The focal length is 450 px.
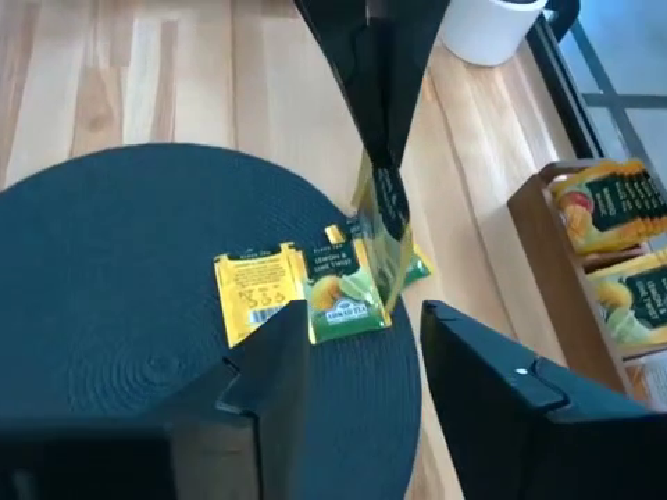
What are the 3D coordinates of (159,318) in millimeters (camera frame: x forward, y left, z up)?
(330, 128, -50)

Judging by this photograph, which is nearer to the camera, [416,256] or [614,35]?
[416,256]

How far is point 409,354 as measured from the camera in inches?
13.84

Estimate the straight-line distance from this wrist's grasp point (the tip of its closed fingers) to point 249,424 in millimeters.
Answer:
57

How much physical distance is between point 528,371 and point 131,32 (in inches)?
19.73

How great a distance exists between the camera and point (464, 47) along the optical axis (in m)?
0.497

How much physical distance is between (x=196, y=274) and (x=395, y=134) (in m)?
0.238

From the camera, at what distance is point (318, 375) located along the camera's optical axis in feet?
1.090

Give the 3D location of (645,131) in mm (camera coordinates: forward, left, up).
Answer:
(1754, -1216, 463)

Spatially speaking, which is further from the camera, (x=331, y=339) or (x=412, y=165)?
(x=412, y=165)

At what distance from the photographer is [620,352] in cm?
34.1

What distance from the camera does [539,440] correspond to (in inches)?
2.38

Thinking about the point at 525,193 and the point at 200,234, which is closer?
the point at 200,234

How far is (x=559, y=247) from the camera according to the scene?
0.372 m

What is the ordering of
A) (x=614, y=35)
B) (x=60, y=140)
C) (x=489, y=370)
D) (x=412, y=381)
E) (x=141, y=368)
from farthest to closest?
(x=614, y=35)
(x=60, y=140)
(x=412, y=381)
(x=141, y=368)
(x=489, y=370)

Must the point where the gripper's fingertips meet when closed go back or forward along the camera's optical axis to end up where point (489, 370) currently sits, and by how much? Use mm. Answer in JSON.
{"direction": "back", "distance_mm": 36}

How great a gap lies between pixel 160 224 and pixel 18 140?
0.145 m

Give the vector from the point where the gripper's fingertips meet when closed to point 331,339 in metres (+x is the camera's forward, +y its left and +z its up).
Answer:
(0.236, 0.011, -0.050)

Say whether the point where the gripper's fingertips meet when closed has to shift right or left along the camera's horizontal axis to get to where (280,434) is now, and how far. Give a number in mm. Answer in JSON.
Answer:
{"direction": "left", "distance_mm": 18}

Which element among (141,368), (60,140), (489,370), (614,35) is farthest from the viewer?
(614,35)

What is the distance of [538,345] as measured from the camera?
37.4 centimetres

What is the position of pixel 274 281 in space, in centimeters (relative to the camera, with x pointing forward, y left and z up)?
(35.5, 4.6, -2.4)

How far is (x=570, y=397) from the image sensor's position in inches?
2.47

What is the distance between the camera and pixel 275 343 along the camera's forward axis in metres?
0.080

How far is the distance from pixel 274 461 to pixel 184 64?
0.450m

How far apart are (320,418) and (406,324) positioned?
10.0 cm

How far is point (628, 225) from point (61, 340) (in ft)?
1.411
